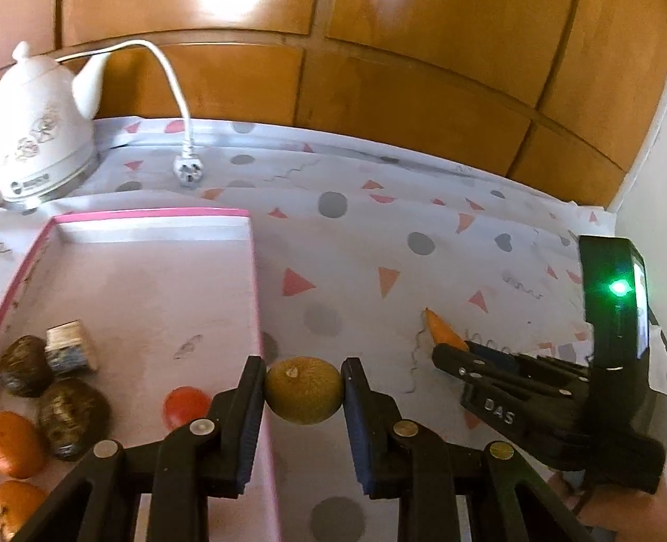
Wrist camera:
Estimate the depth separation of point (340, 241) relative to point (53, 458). ~0.196 meters.
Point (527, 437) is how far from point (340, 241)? ~0.230 meters.
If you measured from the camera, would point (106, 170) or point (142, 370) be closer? Point (142, 370).
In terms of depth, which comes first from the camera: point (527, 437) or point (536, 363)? Point (527, 437).
